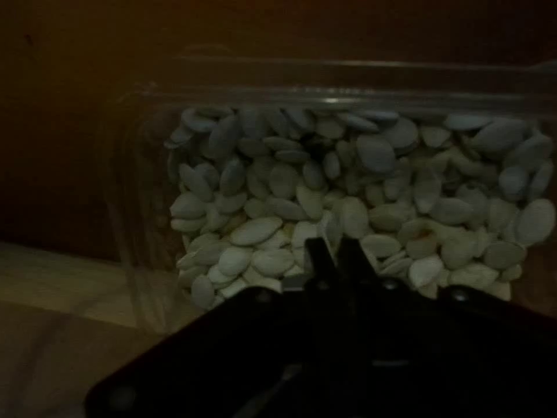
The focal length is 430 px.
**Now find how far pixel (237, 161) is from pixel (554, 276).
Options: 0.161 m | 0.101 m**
0.161 m

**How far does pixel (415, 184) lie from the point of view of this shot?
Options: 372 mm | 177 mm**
177 mm

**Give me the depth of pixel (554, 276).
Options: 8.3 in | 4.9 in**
8.3 in

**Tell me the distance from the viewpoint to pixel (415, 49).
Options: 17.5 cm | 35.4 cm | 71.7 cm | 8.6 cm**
17.5 cm

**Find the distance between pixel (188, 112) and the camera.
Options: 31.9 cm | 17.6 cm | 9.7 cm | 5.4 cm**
17.6 cm

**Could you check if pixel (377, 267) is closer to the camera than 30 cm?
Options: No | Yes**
Yes

